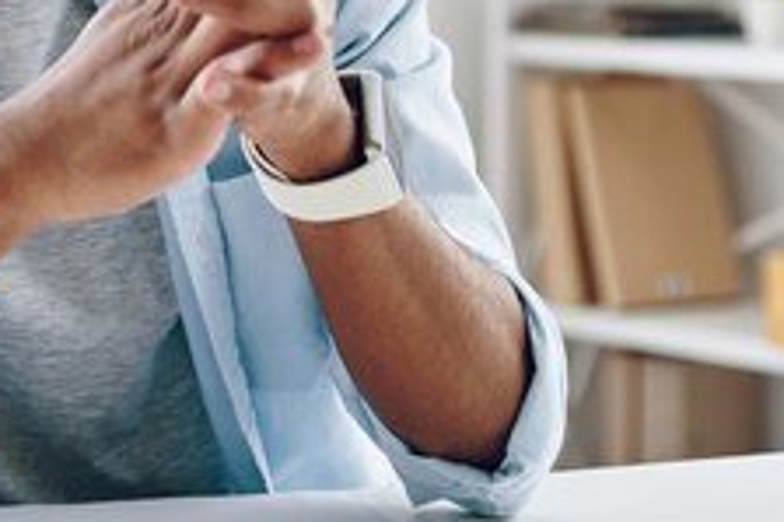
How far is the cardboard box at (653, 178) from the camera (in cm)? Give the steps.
Edge pixels: (629, 76), (665, 307)
Physical span ≈ 29.3 cm
Span in the image = √((665 - 629)² + (307 - 76)²) = 234 px
Focal length ≈ 2320 px
Depth = focal length × physical span / span in the image = 2320 × 29.3 / 234 = 290.5 cm
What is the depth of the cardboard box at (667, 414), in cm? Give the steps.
Edge pixels: (573, 406), (766, 431)
Physical span ≈ 24.3 cm
Span in the image = √((766 - 573)² + (431 - 406)²) = 195 px
Depth = focal length × physical span / span in the image = 2320 × 24.3 / 195 = 289.1 cm
